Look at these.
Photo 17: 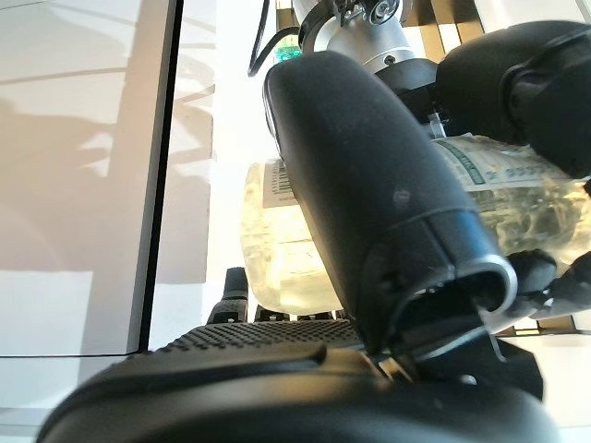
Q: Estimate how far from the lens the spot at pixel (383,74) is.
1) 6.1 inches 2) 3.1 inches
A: 1)
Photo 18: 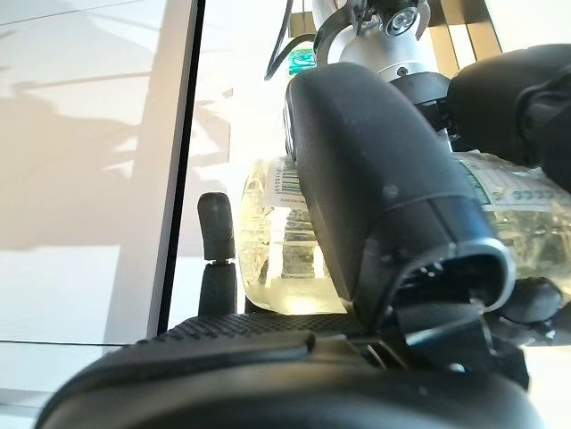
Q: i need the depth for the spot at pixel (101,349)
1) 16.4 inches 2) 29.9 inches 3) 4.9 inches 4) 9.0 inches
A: 4)
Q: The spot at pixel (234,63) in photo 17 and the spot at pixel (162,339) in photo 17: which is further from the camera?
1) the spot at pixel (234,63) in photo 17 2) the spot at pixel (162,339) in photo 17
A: 1)
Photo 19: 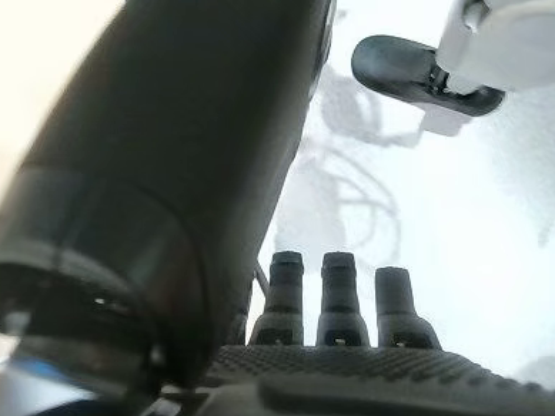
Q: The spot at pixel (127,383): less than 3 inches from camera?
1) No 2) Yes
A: 2)
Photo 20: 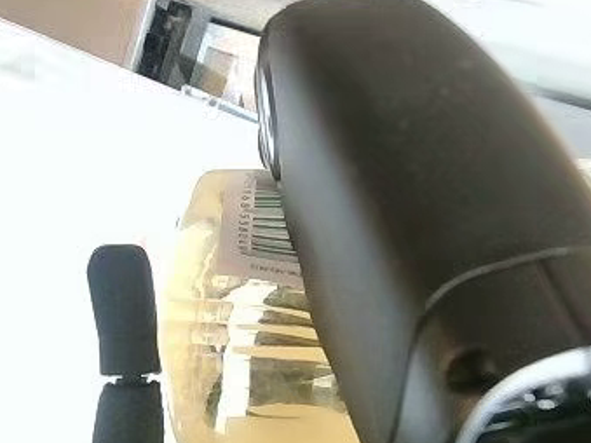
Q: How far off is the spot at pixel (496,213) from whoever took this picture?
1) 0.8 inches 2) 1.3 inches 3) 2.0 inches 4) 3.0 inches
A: 3)
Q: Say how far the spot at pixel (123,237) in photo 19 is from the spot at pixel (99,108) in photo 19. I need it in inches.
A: 0.7 inches
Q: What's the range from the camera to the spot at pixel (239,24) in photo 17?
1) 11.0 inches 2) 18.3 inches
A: 1)
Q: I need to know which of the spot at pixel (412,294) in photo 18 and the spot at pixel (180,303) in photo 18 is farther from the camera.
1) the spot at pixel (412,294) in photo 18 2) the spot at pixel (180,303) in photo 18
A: 2)
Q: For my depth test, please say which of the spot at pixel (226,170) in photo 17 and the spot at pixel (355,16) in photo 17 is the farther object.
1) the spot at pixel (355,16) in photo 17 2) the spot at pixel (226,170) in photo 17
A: 2)
